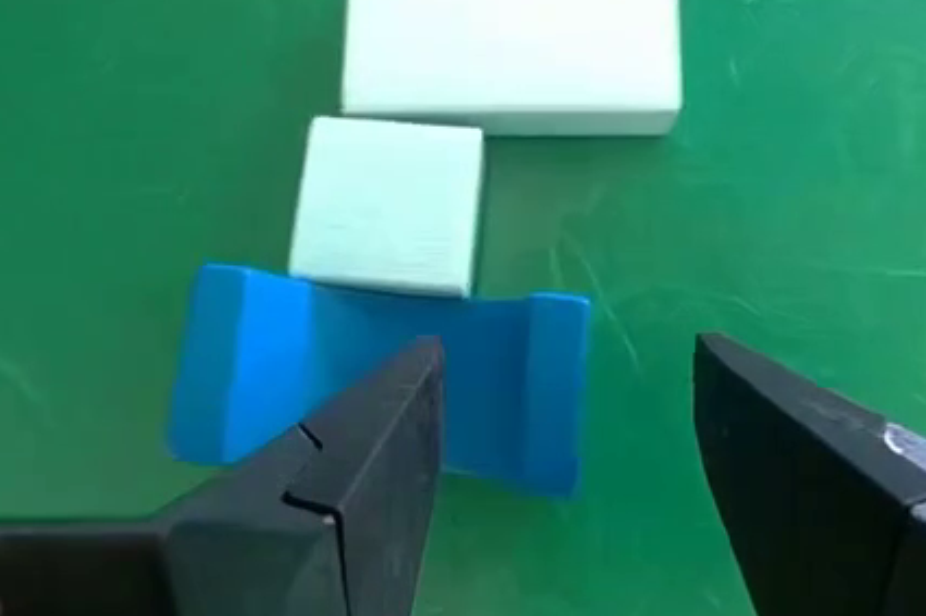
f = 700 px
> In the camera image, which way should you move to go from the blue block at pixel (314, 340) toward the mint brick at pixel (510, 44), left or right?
Right.
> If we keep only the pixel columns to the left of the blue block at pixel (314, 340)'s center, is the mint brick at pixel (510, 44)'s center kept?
No.
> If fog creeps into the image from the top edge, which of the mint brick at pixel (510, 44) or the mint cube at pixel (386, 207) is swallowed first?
The mint brick.
